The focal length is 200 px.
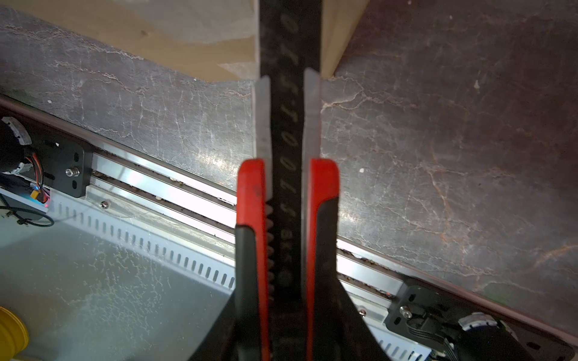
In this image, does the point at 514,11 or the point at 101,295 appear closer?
the point at 514,11

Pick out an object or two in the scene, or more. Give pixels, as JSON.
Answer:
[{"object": "red-and-black utility knife", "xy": [286, 187]}]

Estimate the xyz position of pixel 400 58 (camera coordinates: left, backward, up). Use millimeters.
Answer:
(-109, -193, 104)

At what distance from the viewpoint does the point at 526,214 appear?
0.211m

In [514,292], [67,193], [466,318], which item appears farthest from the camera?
[67,193]

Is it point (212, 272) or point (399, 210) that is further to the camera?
point (212, 272)

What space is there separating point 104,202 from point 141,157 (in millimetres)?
79

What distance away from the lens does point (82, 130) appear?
249 millimetres

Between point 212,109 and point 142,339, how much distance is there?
1.138 ft

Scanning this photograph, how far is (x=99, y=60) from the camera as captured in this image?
227 mm

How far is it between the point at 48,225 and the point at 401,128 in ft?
1.543

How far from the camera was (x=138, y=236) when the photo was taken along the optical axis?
0.894 ft

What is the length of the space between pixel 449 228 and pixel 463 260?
0.043 metres

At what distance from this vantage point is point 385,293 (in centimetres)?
26.1

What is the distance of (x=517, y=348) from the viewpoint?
0.545 feet

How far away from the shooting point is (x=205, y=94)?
222 millimetres

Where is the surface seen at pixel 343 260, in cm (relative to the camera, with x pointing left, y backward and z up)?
(-7.0, -24.6, -9.6)

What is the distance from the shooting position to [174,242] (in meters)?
0.268
